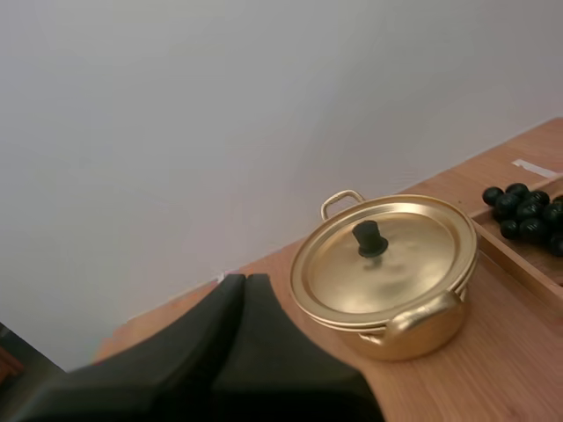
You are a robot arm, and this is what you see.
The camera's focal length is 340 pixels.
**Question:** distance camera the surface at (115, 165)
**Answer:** 17.8 inches

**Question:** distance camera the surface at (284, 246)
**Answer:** 21.1 inches

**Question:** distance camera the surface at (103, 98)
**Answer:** 16.3 inches

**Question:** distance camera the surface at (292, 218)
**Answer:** 20.4 inches

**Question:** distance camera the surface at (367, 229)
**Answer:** 11.7 inches

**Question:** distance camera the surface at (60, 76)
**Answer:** 15.6 inches

